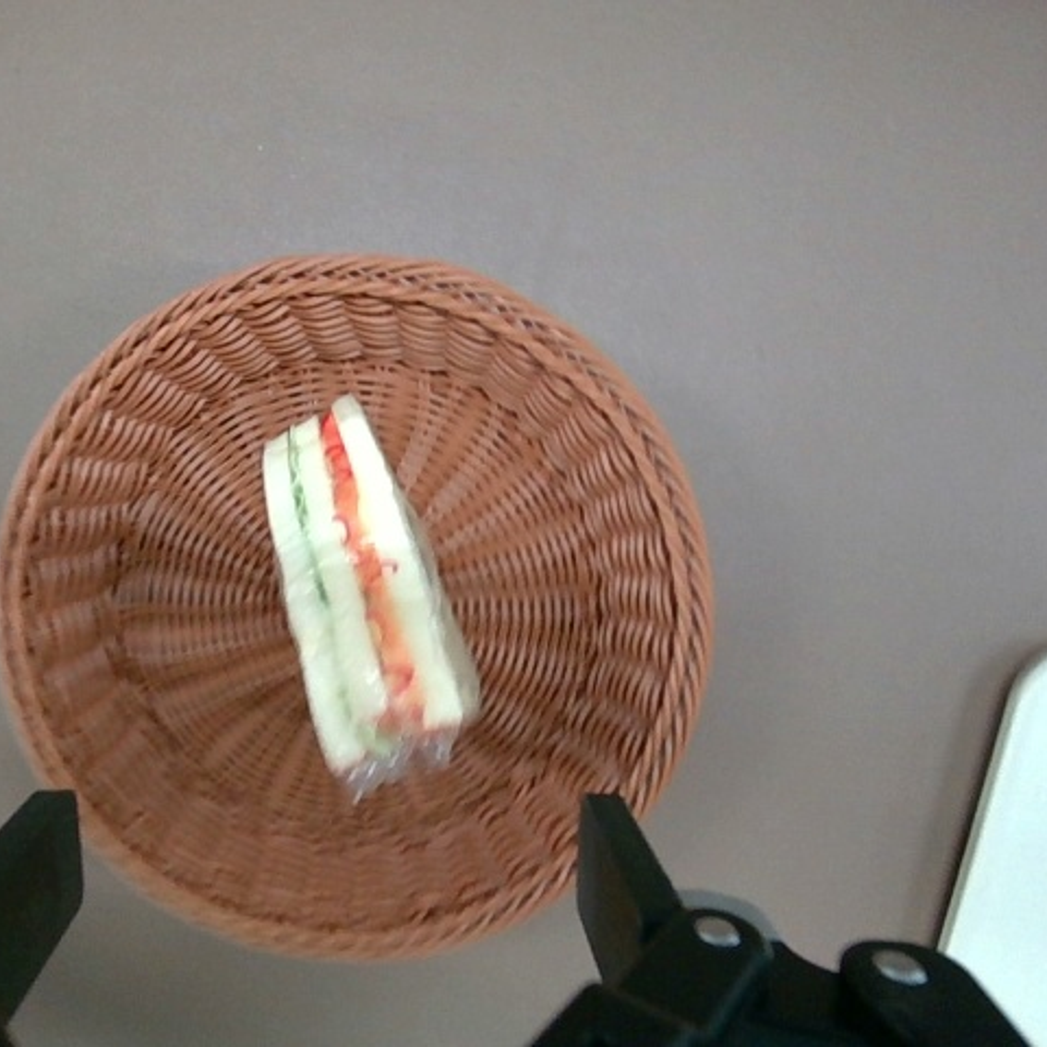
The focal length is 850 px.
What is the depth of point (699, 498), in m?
0.389
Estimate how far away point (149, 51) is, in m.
0.367
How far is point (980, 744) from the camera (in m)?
0.403
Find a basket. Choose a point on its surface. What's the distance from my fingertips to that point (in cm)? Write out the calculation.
Where the fingertips would meet: pixel (335, 806), depth ≈ 16.3 cm
Basket: pixel (131, 437), depth ≈ 35.9 cm
Ahead = object depth - fingertip depth = 35.9 - 16.3 = 19.6 cm
Right of the fingertips ≈ -10.1 cm
Down from the fingertips ≈ -9.4 cm
Total distance = √(ahead² + right² + down²) = √(19.6² + (-10.1)² + (-9.4)²) = 24.0 cm
